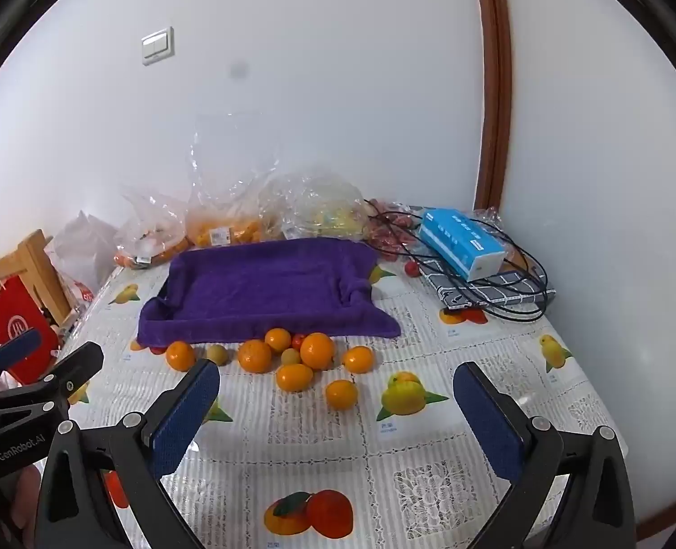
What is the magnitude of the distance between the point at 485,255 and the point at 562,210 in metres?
0.223

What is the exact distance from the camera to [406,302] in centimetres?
41.5

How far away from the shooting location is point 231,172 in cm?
43.0

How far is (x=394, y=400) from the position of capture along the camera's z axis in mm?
284

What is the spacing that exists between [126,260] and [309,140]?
0.507 metres

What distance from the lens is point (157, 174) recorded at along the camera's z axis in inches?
22.54

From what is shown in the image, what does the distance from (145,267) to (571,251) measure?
889 millimetres

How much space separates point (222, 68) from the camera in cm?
45.2

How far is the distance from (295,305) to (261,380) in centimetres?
13.6

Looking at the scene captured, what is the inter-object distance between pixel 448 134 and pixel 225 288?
0.612 metres

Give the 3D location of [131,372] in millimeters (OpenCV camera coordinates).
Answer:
(-302, 141, 300)

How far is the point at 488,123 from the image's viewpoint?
0.539 m

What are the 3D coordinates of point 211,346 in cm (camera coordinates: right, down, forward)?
(-16.6, 9.3, 32.7)

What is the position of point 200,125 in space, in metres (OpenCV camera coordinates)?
(-0.242, -0.266, 0.393)

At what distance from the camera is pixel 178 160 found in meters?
0.564

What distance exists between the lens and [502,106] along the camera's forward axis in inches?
19.18

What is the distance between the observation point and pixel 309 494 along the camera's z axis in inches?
7.78

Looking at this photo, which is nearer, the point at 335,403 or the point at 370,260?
the point at 335,403

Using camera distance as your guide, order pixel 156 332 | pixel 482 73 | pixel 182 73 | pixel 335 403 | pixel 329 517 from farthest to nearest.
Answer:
1. pixel 482 73
2. pixel 182 73
3. pixel 156 332
4. pixel 335 403
5. pixel 329 517

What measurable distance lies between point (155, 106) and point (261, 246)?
1.539ft

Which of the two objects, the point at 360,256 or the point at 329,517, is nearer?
the point at 329,517

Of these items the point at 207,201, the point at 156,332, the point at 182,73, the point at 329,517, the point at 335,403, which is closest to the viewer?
the point at 329,517

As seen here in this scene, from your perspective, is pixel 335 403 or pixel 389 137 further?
pixel 389 137
